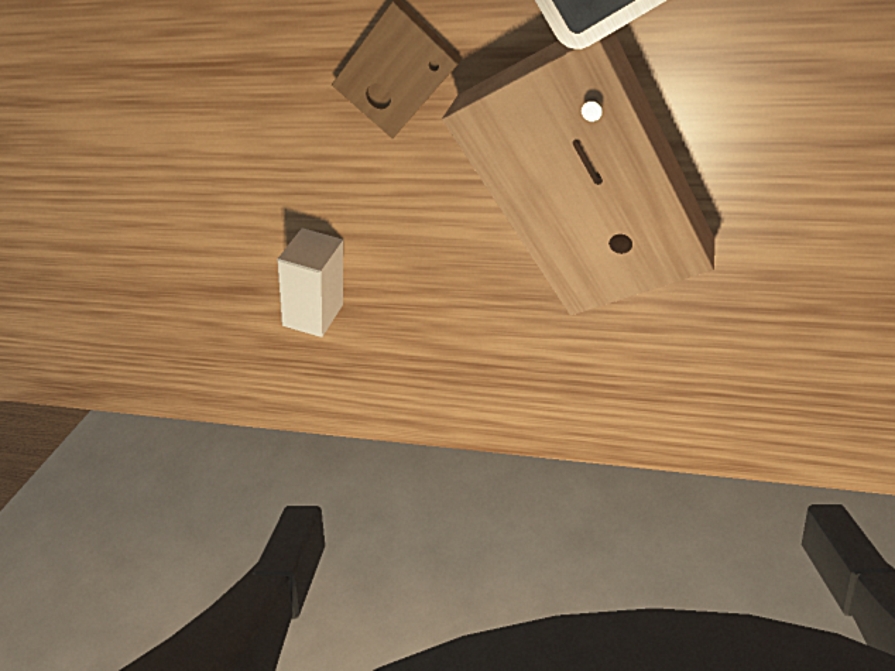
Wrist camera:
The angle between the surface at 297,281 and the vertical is 90°.
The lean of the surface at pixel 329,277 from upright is 0°.
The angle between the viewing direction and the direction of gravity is 46°.
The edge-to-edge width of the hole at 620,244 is 0.015m.
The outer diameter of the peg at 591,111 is 0.011m.
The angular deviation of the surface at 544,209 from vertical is 90°.
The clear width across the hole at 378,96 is 0.017m.
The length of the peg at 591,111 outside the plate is 0.008m.
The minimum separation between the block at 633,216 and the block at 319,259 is 0.150m.
